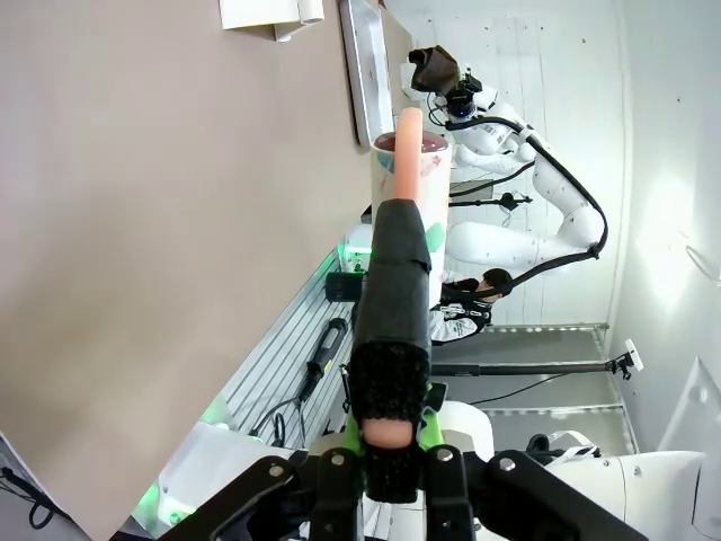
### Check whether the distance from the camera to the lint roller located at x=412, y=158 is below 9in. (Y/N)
Y

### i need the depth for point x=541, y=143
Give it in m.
1.056m

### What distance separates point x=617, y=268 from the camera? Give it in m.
3.858m

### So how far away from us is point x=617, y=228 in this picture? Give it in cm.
369.1cm

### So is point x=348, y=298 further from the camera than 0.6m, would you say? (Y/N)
Y

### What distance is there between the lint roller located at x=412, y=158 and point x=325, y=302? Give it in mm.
876mm

